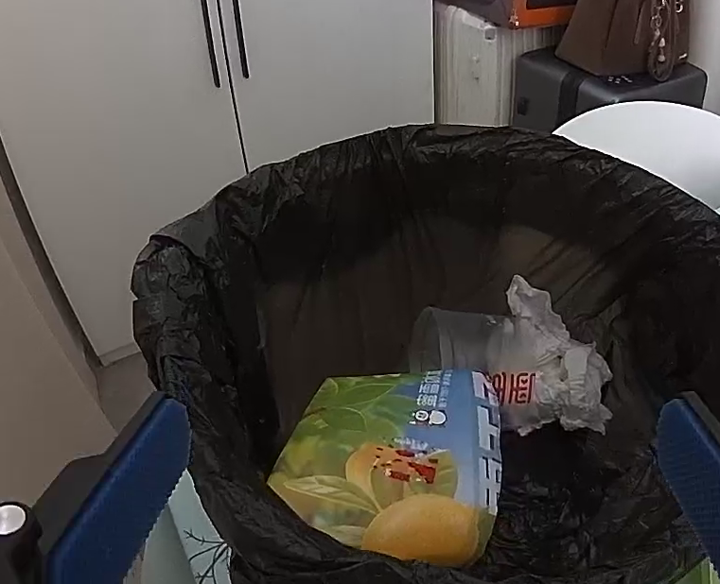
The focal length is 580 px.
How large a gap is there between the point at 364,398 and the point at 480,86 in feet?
3.797

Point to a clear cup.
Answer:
[461, 339]

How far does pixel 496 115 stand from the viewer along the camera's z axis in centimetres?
126.0

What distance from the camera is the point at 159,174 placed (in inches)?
46.80

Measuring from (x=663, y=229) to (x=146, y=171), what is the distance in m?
1.121

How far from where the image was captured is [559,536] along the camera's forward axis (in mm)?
294

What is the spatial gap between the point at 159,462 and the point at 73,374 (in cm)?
95.5

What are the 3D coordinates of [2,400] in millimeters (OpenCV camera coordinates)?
(-434, 140, 602)

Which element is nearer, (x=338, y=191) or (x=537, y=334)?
(x=338, y=191)

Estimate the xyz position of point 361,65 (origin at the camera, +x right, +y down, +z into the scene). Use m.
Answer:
(-0.002, -0.510, 1.249)

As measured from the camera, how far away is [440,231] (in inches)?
12.95

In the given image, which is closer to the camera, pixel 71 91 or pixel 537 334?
pixel 537 334

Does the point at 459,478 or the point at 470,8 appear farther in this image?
the point at 470,8

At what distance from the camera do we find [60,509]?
0.249ft

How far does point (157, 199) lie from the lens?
122.4cm

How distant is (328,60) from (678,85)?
762 millimetres

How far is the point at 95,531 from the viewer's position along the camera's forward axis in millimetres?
77

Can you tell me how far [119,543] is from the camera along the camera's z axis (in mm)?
84

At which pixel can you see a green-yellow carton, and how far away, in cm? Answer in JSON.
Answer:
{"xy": [395, 472], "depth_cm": 21.5}
